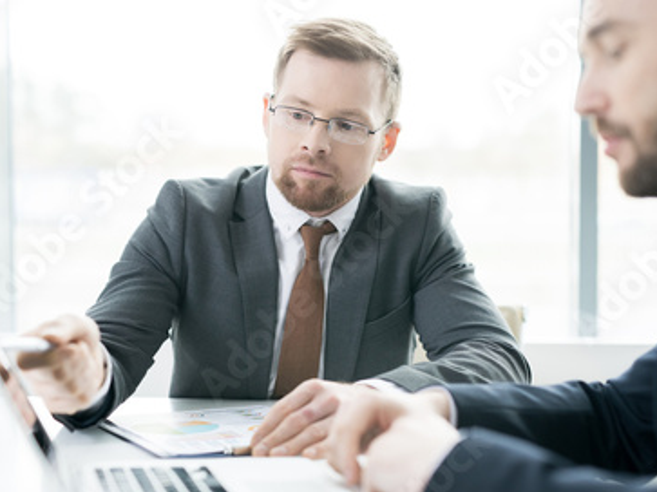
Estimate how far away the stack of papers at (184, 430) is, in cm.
148.1
